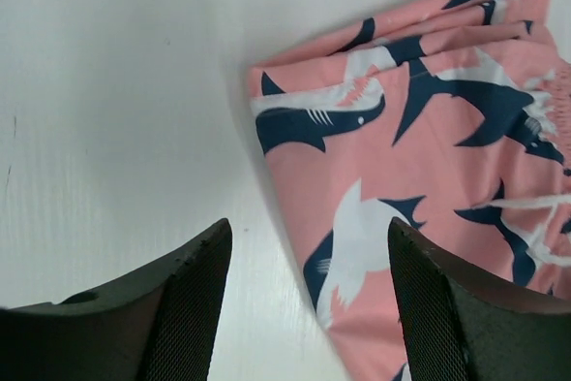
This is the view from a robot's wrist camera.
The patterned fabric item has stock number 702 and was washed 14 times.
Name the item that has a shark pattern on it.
a pink piece of fabric, possibly shorts
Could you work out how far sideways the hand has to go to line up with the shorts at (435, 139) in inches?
right 3.5
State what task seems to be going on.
The gripper seems to be handling a piece of clothing, perhaps to fold or straighten it.
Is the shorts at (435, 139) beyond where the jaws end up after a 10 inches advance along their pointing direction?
No
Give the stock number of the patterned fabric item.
702
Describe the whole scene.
A pink cloth item printted with dark blue and white sharks lies on a plain pale surface, with a light-coloured cord on its right side. Two dark gripper fingers reach in from the bottom of the view, one over the bare surface and the other over the fabric.
